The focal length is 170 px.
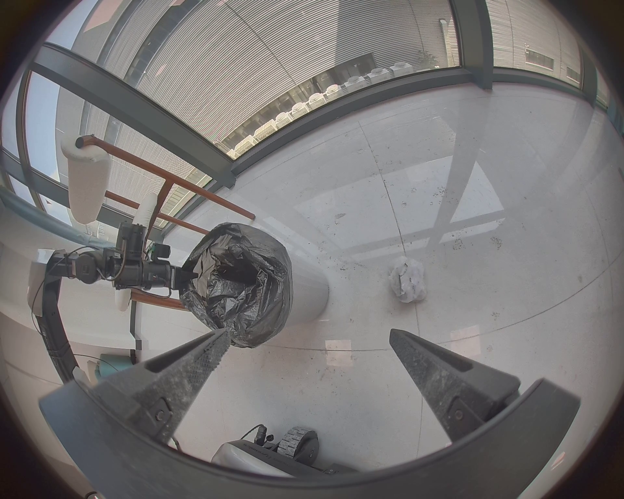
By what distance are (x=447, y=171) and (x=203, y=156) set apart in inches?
43.87

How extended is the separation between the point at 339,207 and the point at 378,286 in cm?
28.5

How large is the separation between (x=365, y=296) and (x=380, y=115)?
76.0 centimetres

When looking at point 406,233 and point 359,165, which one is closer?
point 406,233

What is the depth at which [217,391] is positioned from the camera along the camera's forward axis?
57.2cm

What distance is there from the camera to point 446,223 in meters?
0.369

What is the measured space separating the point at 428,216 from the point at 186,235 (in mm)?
1557

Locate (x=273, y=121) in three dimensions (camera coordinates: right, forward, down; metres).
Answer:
(-0.206, 0.780, -0.712)

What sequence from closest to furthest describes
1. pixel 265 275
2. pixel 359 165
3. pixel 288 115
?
pixel 265 275 < pixel 359 165 < pixel 288 115

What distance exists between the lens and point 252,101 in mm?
648

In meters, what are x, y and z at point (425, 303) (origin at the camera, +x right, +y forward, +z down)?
(0.269, 0.338, 0.126)

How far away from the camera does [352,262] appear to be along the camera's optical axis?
475 millimetres

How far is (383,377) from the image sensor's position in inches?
12.98

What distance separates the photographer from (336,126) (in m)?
0.695

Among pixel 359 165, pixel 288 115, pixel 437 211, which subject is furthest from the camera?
pixel 288 115

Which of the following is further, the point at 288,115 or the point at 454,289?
the point at 288,115

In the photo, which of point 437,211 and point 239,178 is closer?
point 437,211

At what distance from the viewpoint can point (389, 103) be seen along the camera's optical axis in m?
0.591

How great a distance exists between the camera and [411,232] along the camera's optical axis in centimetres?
41.2

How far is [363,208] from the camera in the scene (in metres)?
0.506

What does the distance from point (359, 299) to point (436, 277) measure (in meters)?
0.203

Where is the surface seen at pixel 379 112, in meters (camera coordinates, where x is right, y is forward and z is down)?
(0.310, 0.600, -0.623)

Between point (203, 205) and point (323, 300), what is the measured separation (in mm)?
1228
